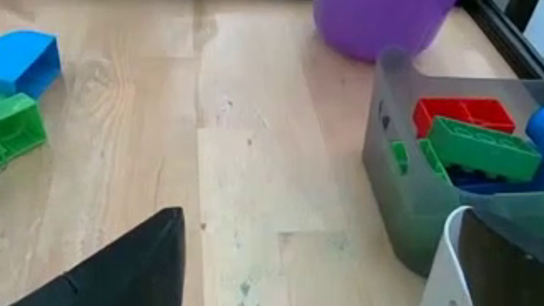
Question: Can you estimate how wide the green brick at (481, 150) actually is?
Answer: 2.7 centimetres

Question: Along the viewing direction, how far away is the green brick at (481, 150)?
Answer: 33.3 centimetres

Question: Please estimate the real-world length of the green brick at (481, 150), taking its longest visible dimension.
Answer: 6.9 centimetres

